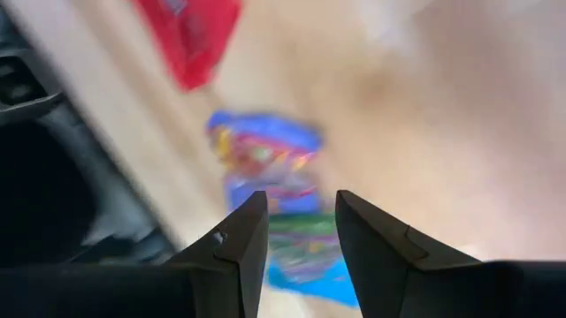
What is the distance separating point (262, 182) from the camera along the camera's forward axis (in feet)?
0.618

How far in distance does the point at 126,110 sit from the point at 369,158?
18.4 cm

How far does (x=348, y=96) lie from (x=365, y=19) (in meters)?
0.035

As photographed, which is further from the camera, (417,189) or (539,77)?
(417,189)

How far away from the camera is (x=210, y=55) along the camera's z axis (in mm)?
162

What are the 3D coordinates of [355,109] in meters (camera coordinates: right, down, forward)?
(0.037, -0.024, 0.144)

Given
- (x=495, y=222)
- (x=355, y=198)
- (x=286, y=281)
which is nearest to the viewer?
(x=355, y=198)

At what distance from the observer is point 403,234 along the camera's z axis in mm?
73

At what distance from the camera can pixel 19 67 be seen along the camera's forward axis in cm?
22.0

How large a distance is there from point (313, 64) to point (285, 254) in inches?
4.66

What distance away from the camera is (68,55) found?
0.226 meters

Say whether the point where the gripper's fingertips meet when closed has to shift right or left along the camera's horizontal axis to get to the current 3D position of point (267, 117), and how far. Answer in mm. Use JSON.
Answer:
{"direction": "left", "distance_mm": 19}

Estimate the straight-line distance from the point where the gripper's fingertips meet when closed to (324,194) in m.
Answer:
0.065

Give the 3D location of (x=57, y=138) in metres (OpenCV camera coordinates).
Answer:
(-0.205, -0.018, 0.260)

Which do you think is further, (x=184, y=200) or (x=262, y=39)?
(x=184, y=200)

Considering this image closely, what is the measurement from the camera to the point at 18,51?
0.224 metres

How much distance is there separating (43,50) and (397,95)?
0.908ft

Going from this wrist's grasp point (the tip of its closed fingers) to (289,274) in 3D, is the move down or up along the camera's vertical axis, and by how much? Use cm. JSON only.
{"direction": "down", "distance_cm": 5.8}

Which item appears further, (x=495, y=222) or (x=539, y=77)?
(x=495, y=222)

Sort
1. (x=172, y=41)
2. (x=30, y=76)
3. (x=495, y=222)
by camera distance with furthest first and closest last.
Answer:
1. (x=30, y=76)
2. (x=172, y=41)
3. (x=495, y=222)

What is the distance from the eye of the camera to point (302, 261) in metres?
0.182

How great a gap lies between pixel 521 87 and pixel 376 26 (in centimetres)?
6.2

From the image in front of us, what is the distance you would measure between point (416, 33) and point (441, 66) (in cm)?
1.8

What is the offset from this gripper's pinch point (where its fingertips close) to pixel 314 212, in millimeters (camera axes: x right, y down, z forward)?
(9, 15, 67)

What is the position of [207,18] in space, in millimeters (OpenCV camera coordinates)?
(-40, -74, 152)

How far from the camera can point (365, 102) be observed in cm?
14.0

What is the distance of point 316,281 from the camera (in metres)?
0.184
